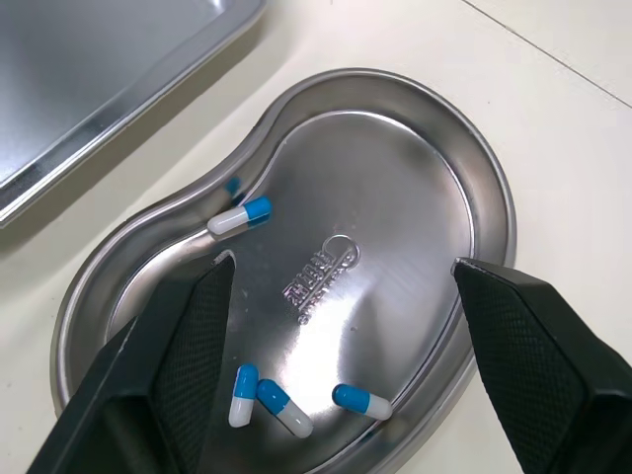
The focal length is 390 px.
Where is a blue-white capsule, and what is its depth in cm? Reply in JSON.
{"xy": [354, 399], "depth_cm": 13.7}
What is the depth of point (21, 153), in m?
0.15
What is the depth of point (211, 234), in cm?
15.2
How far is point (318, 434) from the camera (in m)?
0.13
